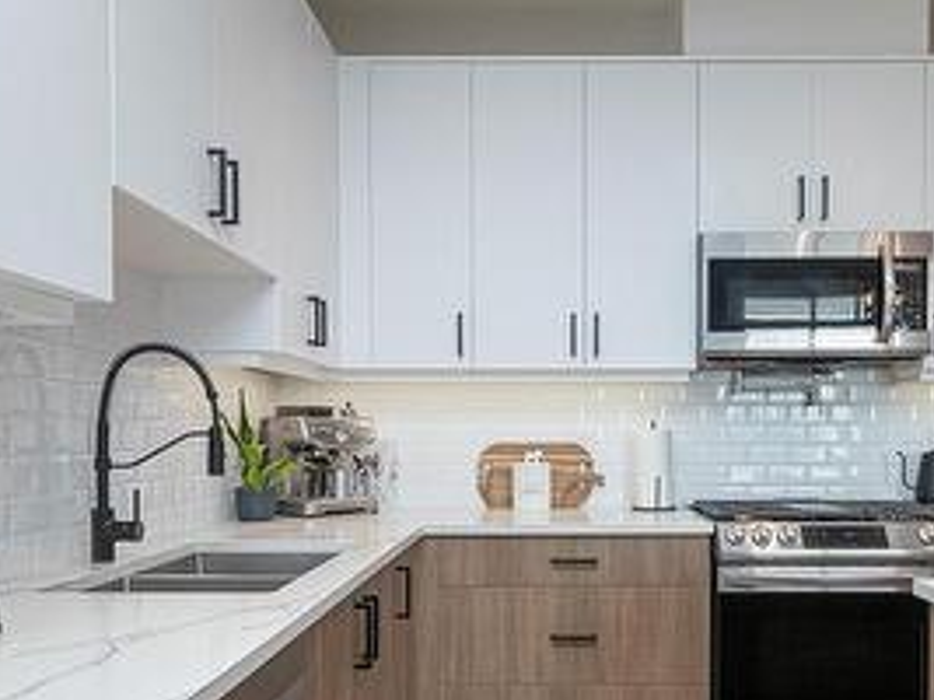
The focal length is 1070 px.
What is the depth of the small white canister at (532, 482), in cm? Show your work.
Edge pixels: (532, 449), (534, 515)
Real size ≈ 21.4 cm
Size in pixels = √((534 - 532)² + (515 - 449)²) = 66 px
Depth = focal length · real size / size in pixels = 1070 · 21.4 / 66 = 346.9 cm
